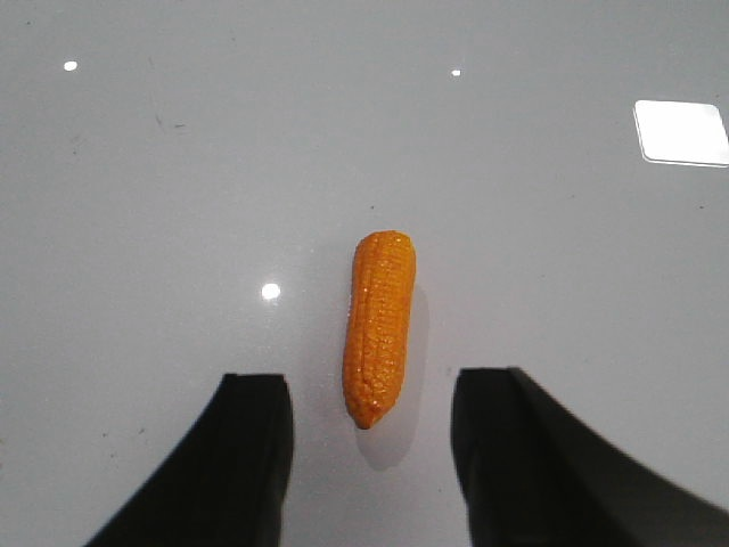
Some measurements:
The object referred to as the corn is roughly 131 millimetres long.
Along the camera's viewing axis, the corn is 368 millimetres out.
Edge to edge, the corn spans 37 millimetres.
